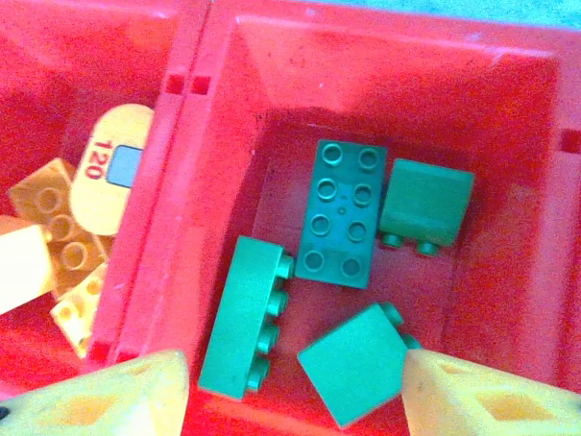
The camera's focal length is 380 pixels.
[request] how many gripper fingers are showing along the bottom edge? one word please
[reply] two
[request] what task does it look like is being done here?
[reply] sorting toy blocks by color
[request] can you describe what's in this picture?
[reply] red plastic bins sit side by side, seen from above. the one on the right holds green toy bricks, while the one on the left has yellow-orange bricks and a rounded yellowish piece marked 120. pale yellow gripper fingers poke in at the bottom.
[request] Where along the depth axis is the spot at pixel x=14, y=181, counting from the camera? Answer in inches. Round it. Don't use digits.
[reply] seven inches
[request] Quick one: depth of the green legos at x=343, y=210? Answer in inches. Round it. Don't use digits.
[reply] six inches
